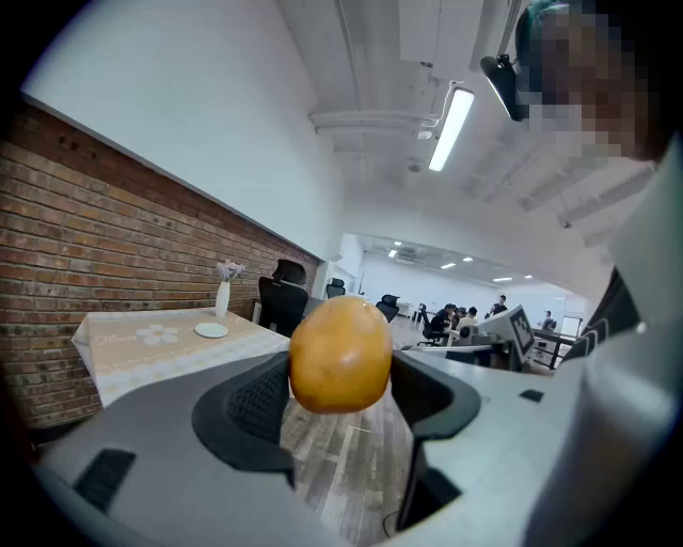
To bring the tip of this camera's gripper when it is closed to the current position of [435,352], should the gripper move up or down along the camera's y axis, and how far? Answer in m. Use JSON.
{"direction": "down", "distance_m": 0.028}

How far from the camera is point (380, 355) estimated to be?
0.078m

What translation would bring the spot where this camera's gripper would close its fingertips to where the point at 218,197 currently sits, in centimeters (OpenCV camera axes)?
(-77.0, -52.8, 68.9)

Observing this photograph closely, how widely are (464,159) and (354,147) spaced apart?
1.702 m

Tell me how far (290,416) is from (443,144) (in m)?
3.107

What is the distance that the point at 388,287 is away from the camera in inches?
220.33

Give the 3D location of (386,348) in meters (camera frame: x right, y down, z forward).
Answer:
(0.025, 0.041, 0.082)

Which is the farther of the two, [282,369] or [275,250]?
[275,250]

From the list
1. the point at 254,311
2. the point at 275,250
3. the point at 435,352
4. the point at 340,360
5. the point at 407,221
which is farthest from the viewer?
the point at 407,221

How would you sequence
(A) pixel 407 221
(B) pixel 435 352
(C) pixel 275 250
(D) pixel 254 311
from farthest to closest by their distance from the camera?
(A) pixel 407 221
(C) pixel 275 250
(D) pixel 254 311
(B) pixel 435 352

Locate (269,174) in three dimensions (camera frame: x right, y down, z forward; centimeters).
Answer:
(-60.4, -83.1, 116.0)

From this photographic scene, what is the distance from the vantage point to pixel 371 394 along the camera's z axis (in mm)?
75

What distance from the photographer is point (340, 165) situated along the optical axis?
103.17 inches

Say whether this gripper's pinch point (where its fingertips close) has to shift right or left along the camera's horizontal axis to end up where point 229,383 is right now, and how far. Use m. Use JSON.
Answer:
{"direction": "left", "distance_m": 0.051}

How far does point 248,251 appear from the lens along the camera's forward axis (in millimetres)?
1333

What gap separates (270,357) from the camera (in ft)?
0.247

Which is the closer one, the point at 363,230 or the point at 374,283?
the point at 363,230

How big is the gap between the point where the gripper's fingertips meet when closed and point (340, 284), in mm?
3354

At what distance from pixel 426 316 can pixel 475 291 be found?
10.930ft

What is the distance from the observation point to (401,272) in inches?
218.14

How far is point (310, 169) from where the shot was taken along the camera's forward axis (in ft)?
5.732

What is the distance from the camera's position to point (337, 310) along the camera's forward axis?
0.090 metres

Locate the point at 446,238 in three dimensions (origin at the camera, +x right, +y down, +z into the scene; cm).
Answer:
(205.2, -68.8, 280.0)

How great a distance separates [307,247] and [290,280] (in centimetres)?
96.7

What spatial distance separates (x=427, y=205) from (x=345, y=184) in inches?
69.56

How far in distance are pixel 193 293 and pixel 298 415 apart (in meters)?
1.223

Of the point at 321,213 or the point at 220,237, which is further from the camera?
the point at 321,213
